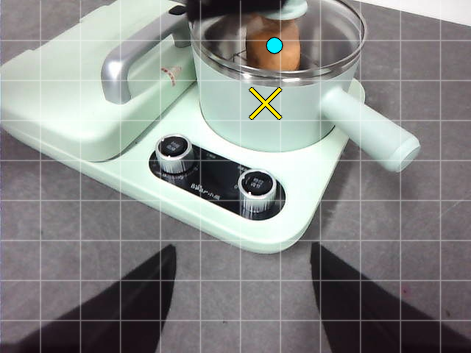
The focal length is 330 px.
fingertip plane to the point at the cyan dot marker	22.1 cm
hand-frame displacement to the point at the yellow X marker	2.0 cm right, 2.8 cm up, 17.9 cm forward
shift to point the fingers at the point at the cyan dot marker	2.9 cm right, 7.3 cm up
